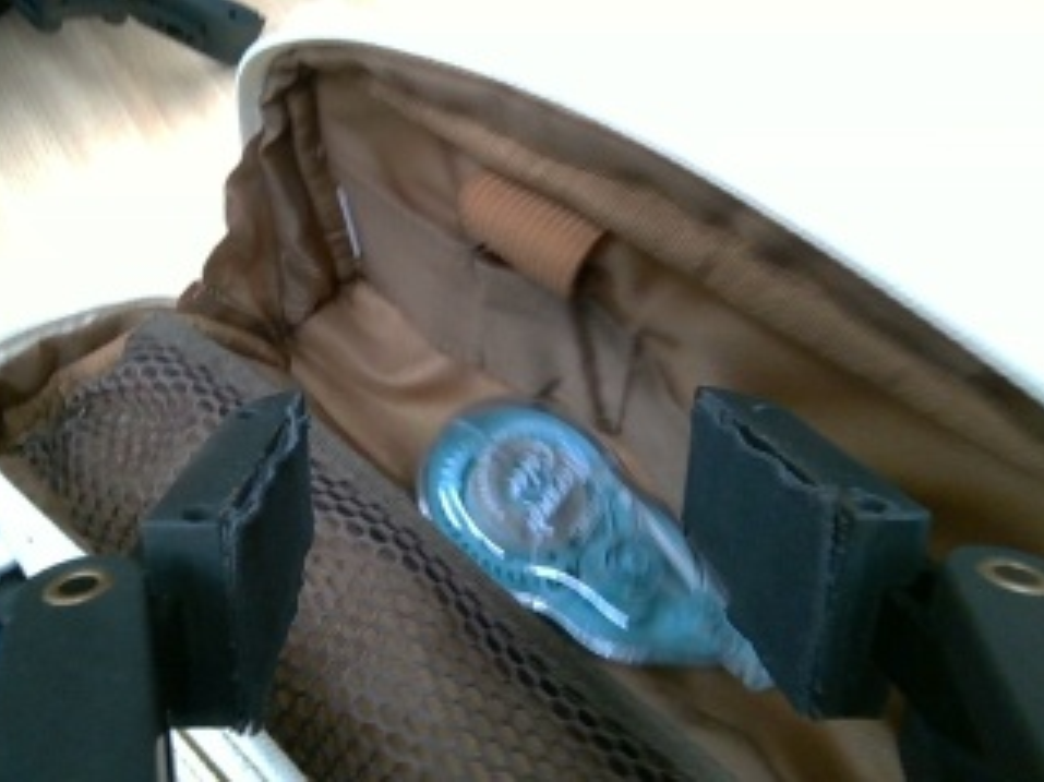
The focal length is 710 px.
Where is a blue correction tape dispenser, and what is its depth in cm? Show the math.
Position in the image: (531, 498)
Edges: (448, 424), (717, 663)
Apparent span = √((717 − 448)² + (663 − 424)²) = 360 px
Real span ≈ 8.4 cm
Depth = focal length × real span ÷ apparent span = 710 × 8.4 ÷ 360 = 16.6 cm
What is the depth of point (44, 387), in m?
0.157
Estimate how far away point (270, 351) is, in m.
0.200
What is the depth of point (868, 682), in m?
0.072
